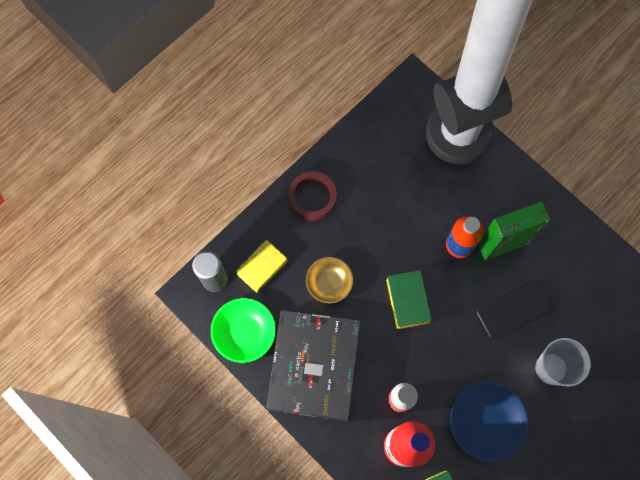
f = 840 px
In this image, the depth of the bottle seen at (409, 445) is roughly 1.37 m.
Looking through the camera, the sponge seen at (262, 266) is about 1.69 m away.
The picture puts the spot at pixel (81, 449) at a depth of 1.59 m.
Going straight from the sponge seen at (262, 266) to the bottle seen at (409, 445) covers 0.50 m.
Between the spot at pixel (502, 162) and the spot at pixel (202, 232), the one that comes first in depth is the spot at pixel (502, 162).
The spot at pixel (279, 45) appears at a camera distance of 2.84 m.
